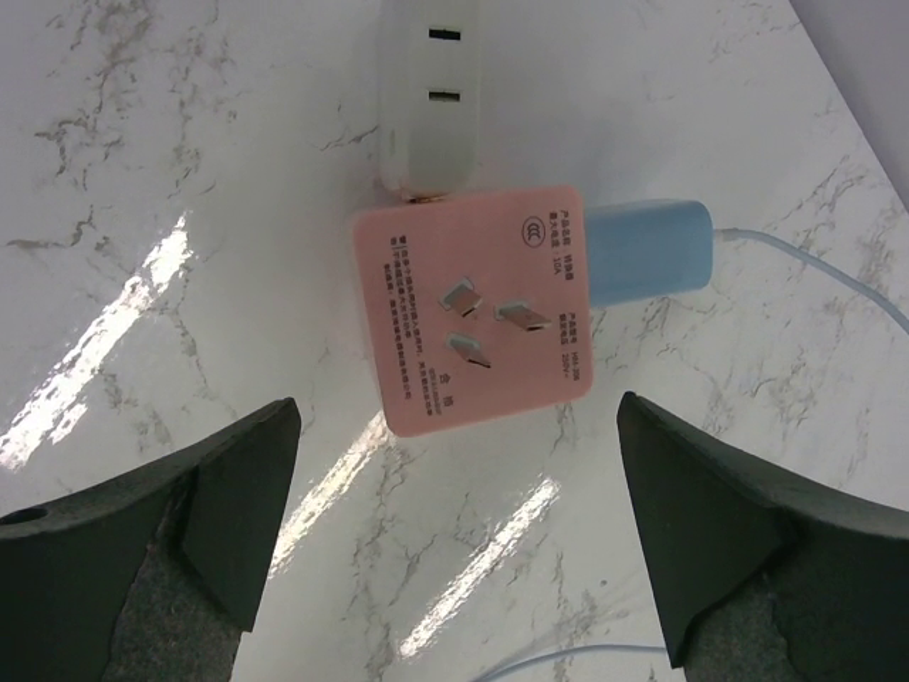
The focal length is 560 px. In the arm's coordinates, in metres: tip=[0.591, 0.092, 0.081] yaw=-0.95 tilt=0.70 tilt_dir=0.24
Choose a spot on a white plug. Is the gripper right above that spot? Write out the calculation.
White plug: pixel (426, 100)
Where the gripper would land: (456, 412)
Offset right in the image ≈ -0.008 m
Offset up in the image ≈ 0.077 m
Image right, in the arm's axes = (cos(yaw), sin(yaw)) = (cos(-0.95), sin(-0.95)) = (0.582, -0.813)
Image up, in the arm's axes = (-sin(yaw), cos(yaw)) = (0.813, 0.582)
Move = offset right · image right + offset up · image up = -0.008 · (0.582, -0.813) + 0.077 · (0.813, 0.582) = (0.058, 0.051) m
Goal = tip + move = (0.591, 0.092) + (0.058, 0.051) = (0.649, 0.143) m
Distance to move = √(0.058² + 0.051²) = 0.077 m
Lined up (within 0.02 m)? 0.077 ≥ 0.02, so no
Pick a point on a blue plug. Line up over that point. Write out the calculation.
Blue plug: pixel (646, 253)
Where the gripper would land: (456, 412)
Offset right in the image ≈ 0.057 m
Offset up in the image ≈ 0.040 m
Image right, in the arm's axes = (cos(yaw), sin(yaw)) = (cos(-0.95), sin(-0.95)) = (0.582, -0.813)
Image up, in the arm's axes = (-sin(yaw), cos(yaw)) = (0.813, 0.582)
Move = offset right · image right + offset up · image up = 0.057 · (0.582, -0.813) + 0.040 · (0.813, 0.582) = (0.066, -0.023) m
Goal = tip + move = (0.591, 0.092) + (0.066, -0.023) = (0.657, 0.069) m
Distance to move = √(0.066² + (-0.023)²) = 0.070 m
Lined up already (within 0.02 m)? 0.070 ≥ 0.02, so no
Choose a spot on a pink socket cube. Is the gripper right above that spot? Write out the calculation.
Pink socket cube: pixel (469, 306)
Where the gripper would land: (456, 412)
Offset right in the image ≈ 0.002 m
Offset up in the image ≈ 0.030 m
Image right, in the arm's axes = (cos(yaw), sin(yaw)) = (cos(-0.95), sin(-0.95)) = (0.582, -0.813)
Image up, in the arm's axes = (-sin(yaw), cos(yaw)) = (0.813, 0.582)
Move = offset right · image right + offset up · image up = 0.002 · (0.582, -0.813) + 0.030 · (0.813, 0.582) = (0.026, 0.016) m
Goal = tip + move = (0.591, 0.092) + (0.026, 0.016) = (0.617, 0.108) m
Distance to move = √(0.026² + 0.016²) = 0.031 m
Lined up (within 0.02 m)? 0.031 ≥ 0.02, so no
